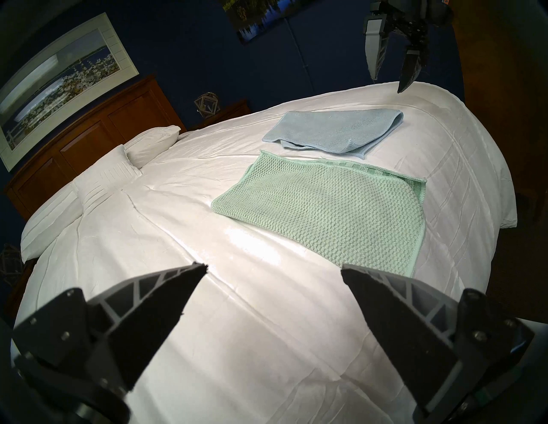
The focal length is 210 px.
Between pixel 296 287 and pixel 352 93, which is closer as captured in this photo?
pixel 296 287

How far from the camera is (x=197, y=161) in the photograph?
610 mm

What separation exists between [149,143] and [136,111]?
74.5 cm

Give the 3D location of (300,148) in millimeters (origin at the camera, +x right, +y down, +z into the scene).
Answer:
(52, -112, 372)

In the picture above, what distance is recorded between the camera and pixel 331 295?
7.23 inches

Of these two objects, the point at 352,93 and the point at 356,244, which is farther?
the point at 352,93

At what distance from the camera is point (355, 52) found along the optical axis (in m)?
1.09

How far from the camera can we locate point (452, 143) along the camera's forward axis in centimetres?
31.5

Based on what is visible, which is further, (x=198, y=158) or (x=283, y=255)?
(x=198, y=158)

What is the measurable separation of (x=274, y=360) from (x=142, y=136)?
1503mm

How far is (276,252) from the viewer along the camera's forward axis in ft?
0.72

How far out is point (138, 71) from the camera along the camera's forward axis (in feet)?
5.27

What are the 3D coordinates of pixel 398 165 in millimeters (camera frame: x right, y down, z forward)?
(167, -61, 263)

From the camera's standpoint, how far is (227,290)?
20.3cm

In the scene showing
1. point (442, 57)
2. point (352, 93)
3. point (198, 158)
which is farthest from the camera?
point (442, 57)

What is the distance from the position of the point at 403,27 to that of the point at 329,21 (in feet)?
3.82

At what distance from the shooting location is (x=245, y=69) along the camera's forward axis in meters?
1.62

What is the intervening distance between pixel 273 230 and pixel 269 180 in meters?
0.11

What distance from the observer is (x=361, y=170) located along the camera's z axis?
10.44 inches

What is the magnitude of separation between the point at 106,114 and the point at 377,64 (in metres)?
2.04

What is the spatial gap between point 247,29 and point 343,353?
1.91 m

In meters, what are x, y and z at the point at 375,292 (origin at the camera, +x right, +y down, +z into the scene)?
(0.042, 0.033, 0.081)

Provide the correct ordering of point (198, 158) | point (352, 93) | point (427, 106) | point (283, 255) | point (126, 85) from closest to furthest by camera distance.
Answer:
point (283, 255) → point (427, 106) → point (352, 93) → point (198, 158) → point (126, 85)
